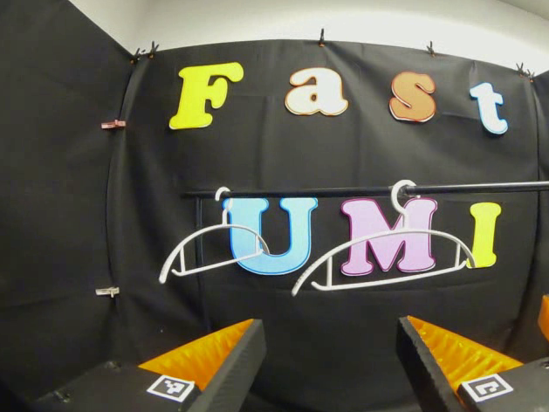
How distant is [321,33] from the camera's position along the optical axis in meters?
0.989

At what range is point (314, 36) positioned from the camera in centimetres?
100.1

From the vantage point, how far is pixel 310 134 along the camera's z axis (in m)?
0.974

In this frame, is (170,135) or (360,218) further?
(170,135)

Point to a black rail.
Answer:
(515, 186)

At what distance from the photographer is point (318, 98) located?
3.198 feet

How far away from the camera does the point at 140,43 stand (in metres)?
1.133

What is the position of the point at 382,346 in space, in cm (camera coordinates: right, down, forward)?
(38.0, 62.4, 88.2)

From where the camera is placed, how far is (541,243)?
0.737 meters

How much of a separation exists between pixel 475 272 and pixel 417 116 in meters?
0.734

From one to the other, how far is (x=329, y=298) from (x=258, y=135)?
70.8cm

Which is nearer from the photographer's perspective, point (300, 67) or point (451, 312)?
point (451, 312)

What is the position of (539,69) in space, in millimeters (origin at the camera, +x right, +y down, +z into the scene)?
(1309, -802, 753)

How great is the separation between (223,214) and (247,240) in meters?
0.133

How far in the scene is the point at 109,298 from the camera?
0.937m

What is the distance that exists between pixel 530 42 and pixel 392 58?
943 millimetres

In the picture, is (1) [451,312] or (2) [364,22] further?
(2) [364,22]

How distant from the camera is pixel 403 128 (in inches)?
36.74
